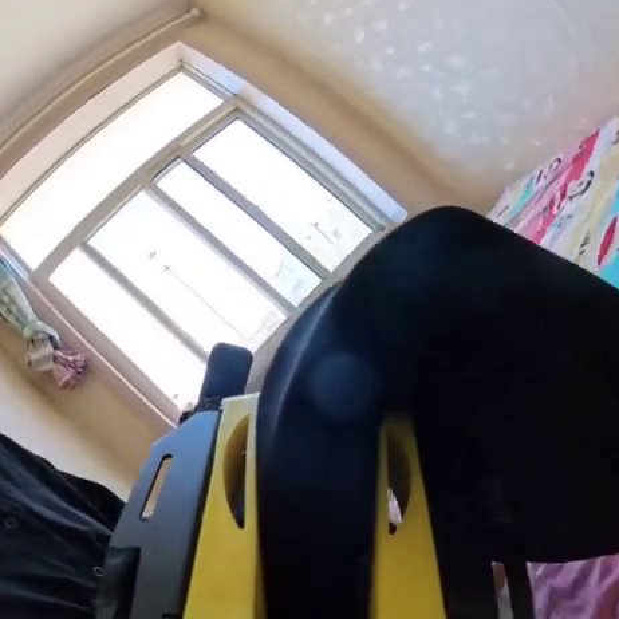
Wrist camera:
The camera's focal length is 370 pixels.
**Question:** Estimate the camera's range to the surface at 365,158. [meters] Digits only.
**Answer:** 1.92

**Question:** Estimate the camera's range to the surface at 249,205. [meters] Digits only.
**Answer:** 1.98

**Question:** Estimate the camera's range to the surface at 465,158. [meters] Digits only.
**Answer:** 1.69

